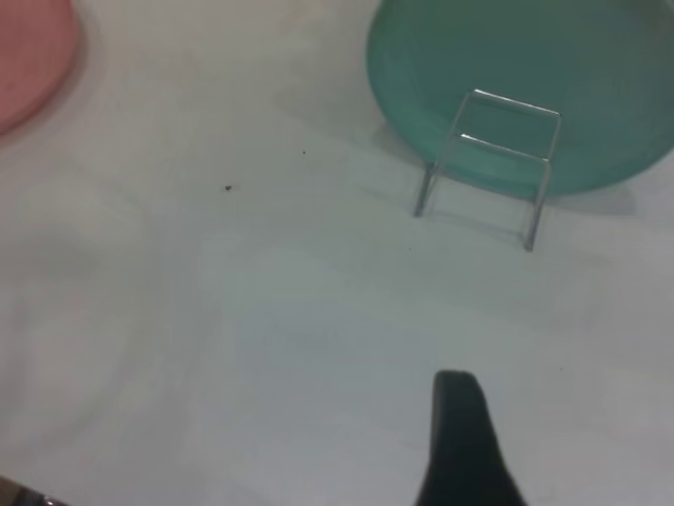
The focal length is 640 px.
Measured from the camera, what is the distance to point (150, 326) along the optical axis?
452 mm

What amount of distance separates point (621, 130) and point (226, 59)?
12.60 inches

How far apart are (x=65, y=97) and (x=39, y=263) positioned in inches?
6.00

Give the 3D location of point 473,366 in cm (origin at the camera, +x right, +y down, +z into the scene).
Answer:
(9.6, 7.3, 43.3)

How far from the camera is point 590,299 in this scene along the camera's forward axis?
1.481ft

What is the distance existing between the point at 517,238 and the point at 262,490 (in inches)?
9.87

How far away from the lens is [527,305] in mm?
451

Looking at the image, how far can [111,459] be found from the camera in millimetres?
415

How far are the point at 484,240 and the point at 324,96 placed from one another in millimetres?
180

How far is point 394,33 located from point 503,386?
0.245 meters

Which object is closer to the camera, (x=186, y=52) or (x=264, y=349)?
(x=264, y=349)

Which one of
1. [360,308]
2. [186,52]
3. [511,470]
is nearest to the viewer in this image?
[511,470]

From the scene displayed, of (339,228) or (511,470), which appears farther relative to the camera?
(339,228)

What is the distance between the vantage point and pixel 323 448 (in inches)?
16.28

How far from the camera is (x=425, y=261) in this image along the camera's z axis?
46.7 cm

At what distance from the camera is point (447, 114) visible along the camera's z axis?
0.466 m

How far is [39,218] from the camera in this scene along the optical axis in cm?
49.2

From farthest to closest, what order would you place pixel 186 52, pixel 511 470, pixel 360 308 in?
pixel 186 52 → pixel 360 308 → pixel 511 470

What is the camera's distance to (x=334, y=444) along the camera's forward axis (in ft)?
1.359

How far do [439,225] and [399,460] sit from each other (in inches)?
6.81

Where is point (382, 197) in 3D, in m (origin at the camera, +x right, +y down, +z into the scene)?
(0.039, -0.047, 0.491)

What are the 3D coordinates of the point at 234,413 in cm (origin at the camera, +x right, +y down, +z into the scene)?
(-6.4, 10.3, 42.5)
